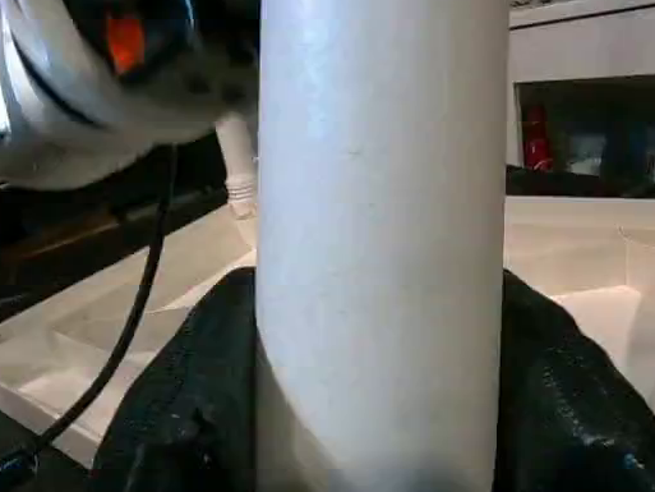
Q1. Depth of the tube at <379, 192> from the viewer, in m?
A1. Approx. 0.071 metres

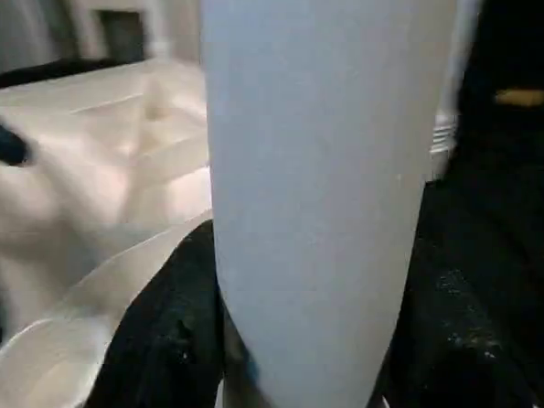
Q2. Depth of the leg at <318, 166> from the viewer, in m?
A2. Approx. 0.059 metres

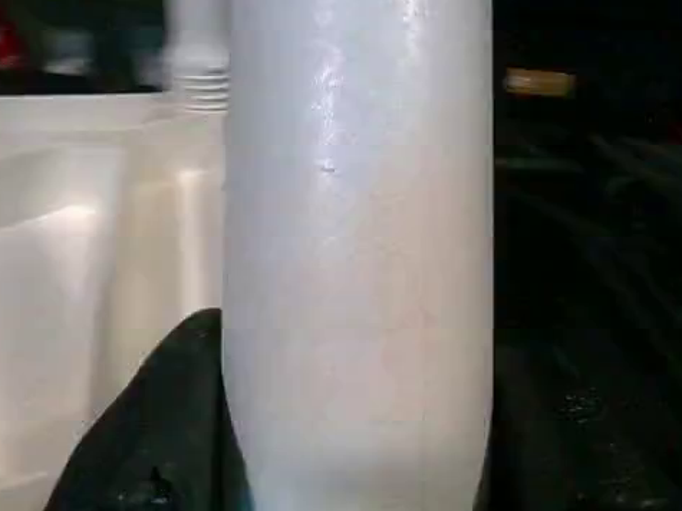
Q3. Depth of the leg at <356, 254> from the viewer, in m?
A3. Approx. 0.072 metres

